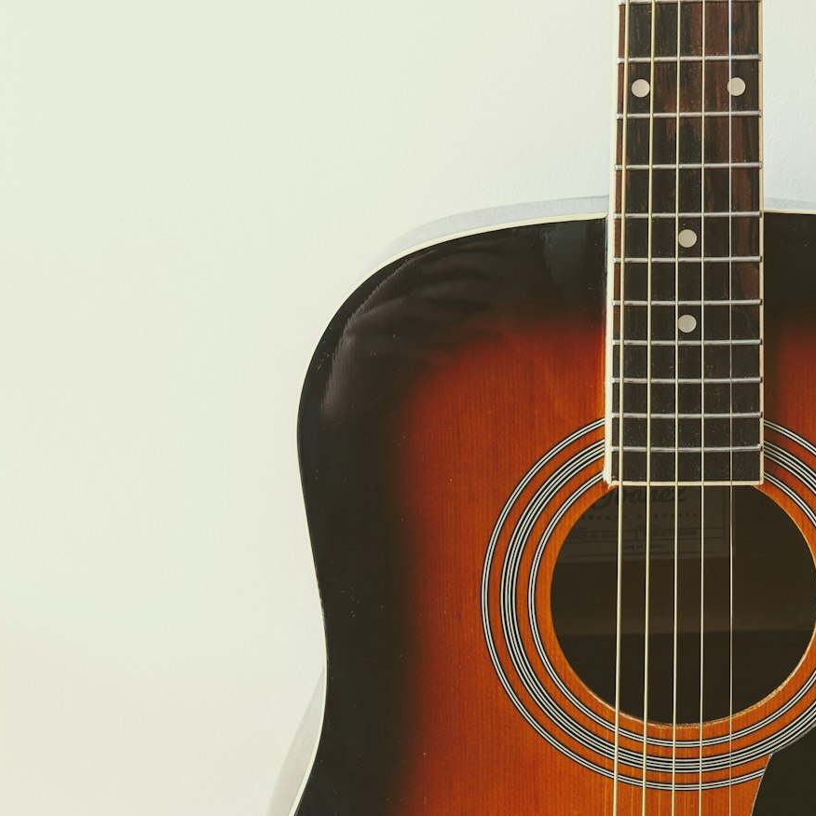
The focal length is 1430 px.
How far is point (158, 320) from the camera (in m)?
0.691
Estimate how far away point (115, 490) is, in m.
0.696
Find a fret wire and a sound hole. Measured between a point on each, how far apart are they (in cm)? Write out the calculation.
Fret wire: at (687, 452), depth ≈ 53.9 cm
Sound hole: at (727, 599), depth ≈ 55.2 cm
Offset in the image plane ≈ 6.1 cm
Depth offset = 55.2 - 53.9 = 1.3 cm
Total distance = √(offset in the image plane² + depth offset²) = √(6.1² + 1.3²) = 6.2 cm
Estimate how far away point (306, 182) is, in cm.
68.7
